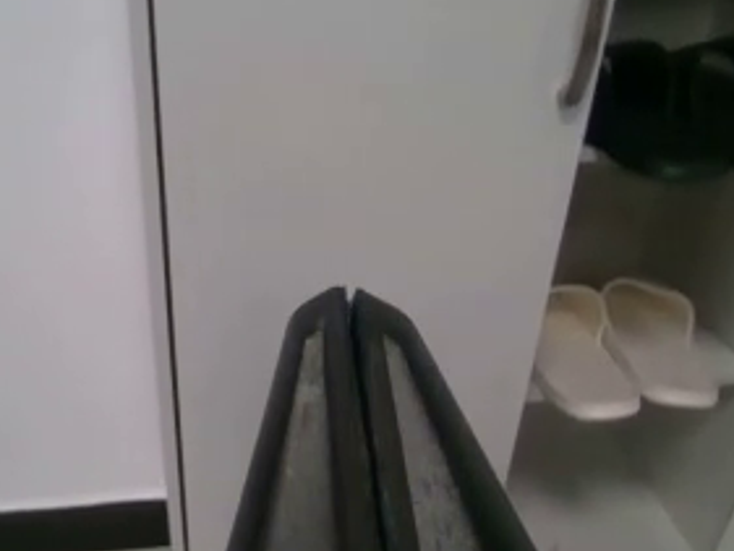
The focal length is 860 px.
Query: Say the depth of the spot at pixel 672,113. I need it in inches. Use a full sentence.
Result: The estimated depth of the spot at pixel 672,113 from the camera is 20.3 inches.
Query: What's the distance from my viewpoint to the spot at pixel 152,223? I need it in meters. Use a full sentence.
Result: The estimated depth of the spot at pixel 152,223 from the camera is 0.376 meters.
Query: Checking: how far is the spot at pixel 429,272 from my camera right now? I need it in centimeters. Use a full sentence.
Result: In camera coordinates, the spot at pixel 429,272 has a depth of 43.4 centimeters.
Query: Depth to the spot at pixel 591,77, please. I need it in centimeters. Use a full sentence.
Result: The spot at pixel 591,77 sits 40.2 centimeters from the camera.
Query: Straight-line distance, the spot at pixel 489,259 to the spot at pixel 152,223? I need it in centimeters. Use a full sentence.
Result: The actual distance between the spot at pixel 489,259 and the spot at pixel 152,223 is close to 16.9 centimeters.
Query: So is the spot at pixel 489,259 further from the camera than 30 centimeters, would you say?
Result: yes
